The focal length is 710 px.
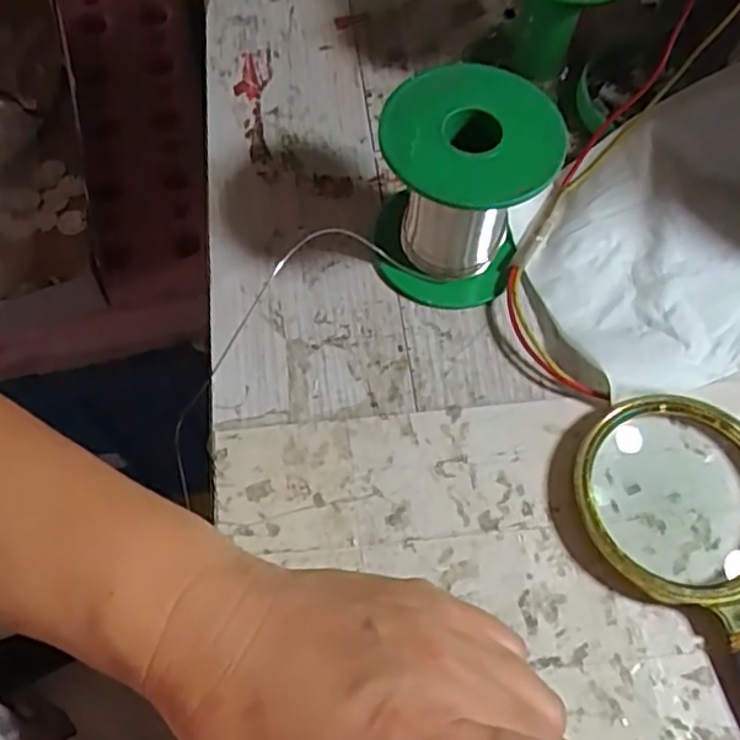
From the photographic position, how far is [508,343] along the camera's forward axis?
297 mm

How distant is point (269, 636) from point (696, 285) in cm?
22.3

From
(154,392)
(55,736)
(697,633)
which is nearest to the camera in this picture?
(697,633)

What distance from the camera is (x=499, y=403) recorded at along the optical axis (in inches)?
11.22

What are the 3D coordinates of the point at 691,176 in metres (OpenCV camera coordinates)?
(0.144, -0.087, 0.319)

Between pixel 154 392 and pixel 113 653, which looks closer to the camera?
pixel 113 653

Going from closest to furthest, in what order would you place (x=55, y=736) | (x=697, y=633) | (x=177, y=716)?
(x=177, y=716)
(x=697, y=633)
(x=55, y=736)

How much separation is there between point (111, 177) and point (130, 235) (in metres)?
0.060

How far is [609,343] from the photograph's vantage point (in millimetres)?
285

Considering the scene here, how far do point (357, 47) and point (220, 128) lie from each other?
0.286 feet

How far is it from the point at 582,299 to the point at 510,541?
10.6 centimetres

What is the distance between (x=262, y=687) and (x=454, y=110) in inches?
7.97

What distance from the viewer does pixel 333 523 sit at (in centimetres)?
26.3

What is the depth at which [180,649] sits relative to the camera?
195 mm

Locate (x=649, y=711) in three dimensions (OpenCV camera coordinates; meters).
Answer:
(0.093, 0.113, 0.237)

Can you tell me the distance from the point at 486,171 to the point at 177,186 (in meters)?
0.442

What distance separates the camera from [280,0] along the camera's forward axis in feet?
1.266

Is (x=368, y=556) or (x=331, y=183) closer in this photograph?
(x=368, y=556)

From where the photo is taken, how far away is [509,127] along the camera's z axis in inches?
10.15

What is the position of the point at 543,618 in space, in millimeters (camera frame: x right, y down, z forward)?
(61, 87, 249)

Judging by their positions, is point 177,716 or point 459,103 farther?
point 459,103

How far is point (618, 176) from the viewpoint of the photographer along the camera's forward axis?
1.040 ft

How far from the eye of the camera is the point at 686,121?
1.060 ft
